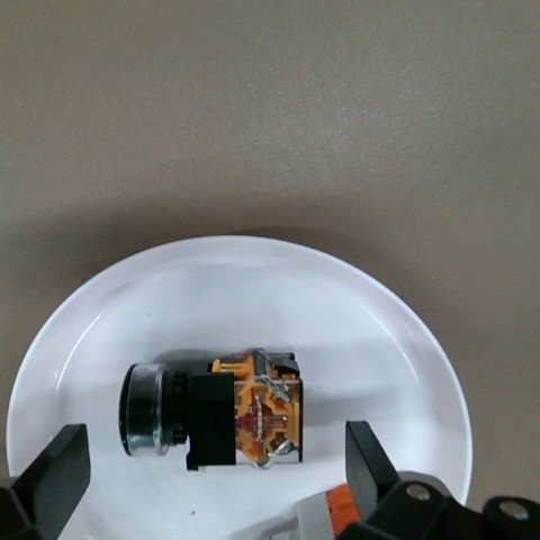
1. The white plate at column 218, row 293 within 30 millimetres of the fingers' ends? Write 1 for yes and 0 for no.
0
